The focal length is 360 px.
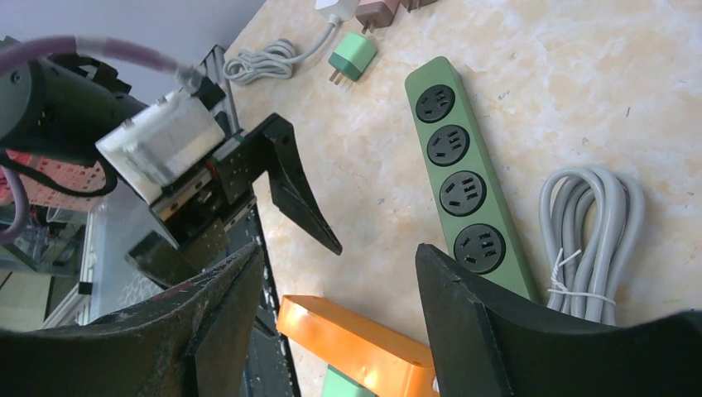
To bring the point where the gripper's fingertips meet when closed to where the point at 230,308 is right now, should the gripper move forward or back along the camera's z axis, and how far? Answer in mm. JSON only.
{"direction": "back", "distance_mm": 43}

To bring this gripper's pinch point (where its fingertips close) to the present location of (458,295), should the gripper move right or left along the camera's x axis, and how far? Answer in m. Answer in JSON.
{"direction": "right", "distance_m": 0.033}

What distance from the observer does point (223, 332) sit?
99 millimetres

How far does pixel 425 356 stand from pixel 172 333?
0.716ft

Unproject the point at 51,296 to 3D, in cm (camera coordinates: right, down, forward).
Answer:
(-342.7, 109.4, 404.2)

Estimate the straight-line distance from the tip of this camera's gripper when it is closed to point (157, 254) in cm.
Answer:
11.6

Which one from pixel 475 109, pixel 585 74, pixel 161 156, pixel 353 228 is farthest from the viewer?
pixel 353 228

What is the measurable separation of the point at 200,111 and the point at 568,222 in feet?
0.766

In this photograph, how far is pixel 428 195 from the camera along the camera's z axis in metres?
0.324

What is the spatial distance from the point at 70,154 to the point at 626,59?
37.8 centimetres

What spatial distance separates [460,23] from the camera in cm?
35.8

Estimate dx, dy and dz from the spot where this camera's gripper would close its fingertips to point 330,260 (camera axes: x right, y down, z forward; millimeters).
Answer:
(-17, 42, 225)

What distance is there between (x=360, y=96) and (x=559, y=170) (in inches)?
9.61

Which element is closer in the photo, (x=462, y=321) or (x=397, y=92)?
(x=462, y=321)

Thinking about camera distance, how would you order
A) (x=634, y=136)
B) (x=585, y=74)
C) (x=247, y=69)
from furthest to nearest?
(x=247, y=69)
(x=585, y=74)
(x=634, y=136)

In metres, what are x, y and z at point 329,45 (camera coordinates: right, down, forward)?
(-0.029, -0.213, 0.487)

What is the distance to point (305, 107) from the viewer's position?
0.479 metres

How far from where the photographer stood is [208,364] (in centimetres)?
8.9

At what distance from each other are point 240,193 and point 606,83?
0.280 meters

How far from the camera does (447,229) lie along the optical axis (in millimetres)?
273

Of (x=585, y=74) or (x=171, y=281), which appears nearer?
(x=171, y=281)

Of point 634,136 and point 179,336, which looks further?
point 634,136

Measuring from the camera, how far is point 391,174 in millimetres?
357

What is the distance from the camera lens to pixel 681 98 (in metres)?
0.229

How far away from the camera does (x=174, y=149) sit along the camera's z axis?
17.0 centimetres

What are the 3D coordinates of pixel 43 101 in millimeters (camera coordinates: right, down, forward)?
(-162, -52, 186)

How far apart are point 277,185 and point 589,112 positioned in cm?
23.9
